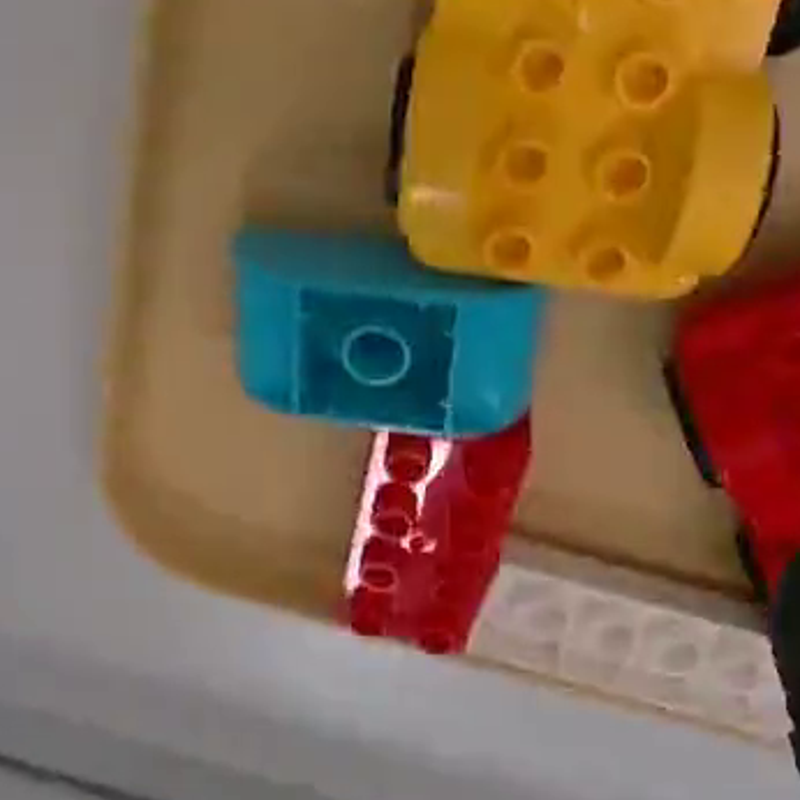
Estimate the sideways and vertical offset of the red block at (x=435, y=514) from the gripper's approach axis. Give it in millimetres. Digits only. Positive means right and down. 22, 62
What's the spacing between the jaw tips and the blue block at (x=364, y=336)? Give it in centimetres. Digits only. 9
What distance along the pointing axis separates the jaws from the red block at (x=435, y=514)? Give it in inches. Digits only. 3
